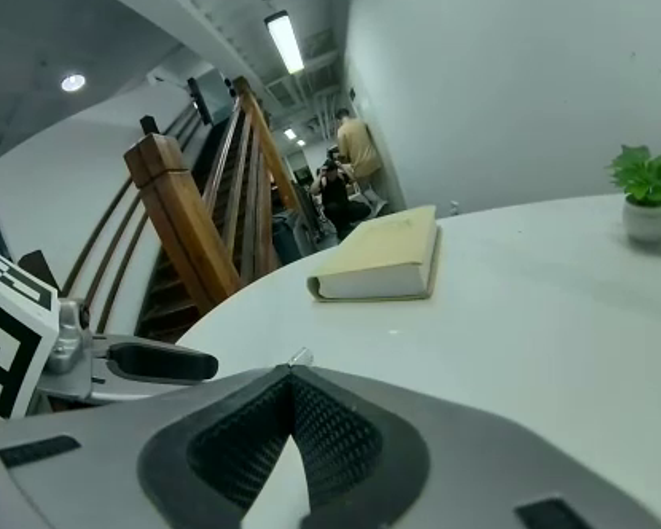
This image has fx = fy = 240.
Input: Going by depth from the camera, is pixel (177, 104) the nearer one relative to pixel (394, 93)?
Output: No.
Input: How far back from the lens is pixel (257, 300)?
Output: That's 1.5ft.
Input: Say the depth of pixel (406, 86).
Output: The depth is 4.6ft.
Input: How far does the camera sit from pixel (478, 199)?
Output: Close to 4.0ft.
